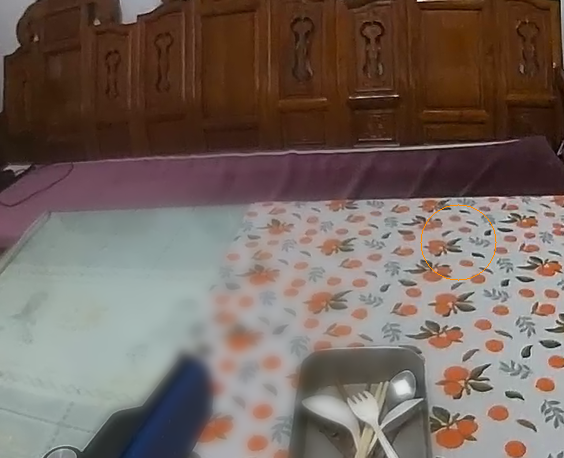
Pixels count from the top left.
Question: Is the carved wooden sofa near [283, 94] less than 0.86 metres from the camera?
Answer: No.

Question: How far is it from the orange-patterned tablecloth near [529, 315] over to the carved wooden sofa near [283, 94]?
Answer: 1.14 metres.

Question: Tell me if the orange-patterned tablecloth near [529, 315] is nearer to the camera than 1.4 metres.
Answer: Yes.

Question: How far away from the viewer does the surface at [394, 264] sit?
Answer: 0.70 metres.

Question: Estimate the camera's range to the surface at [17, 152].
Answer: 1.82 metres.

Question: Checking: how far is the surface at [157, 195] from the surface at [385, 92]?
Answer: 0.75 metres.

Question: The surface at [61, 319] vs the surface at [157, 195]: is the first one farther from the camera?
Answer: No.

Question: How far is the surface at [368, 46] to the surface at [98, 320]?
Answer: 1.13 metres.

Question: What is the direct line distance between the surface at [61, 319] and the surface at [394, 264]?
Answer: 0.52 metres.

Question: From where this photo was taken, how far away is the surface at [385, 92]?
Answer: 1.43 metres.

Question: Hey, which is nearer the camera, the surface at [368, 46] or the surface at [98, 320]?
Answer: The surface at [98, 320].

